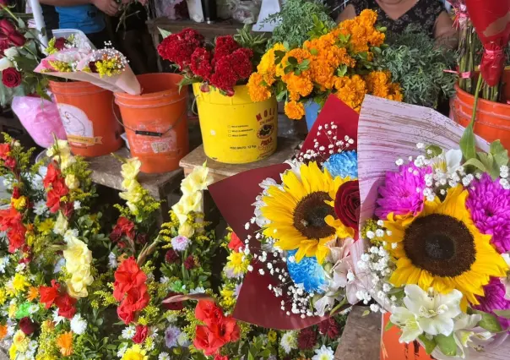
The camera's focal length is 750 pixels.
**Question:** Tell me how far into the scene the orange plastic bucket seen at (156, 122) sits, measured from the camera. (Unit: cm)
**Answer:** 291.5 centimetres

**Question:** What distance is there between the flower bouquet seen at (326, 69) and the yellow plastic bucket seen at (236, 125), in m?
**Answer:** 0.475 metres

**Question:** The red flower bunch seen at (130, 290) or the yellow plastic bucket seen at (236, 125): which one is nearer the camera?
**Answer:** the red flower bunch

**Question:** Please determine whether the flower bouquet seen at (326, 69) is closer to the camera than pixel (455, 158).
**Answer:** nope

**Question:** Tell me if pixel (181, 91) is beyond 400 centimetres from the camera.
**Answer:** nope

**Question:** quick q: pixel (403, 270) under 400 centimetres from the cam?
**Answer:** yep

